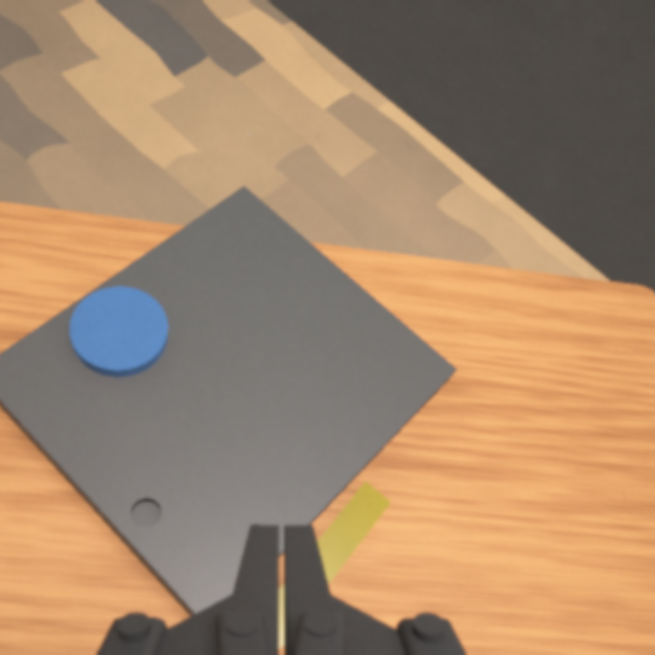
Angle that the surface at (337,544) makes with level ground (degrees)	0
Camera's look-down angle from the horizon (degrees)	58
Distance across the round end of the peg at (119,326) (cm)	4
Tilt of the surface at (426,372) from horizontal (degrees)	0
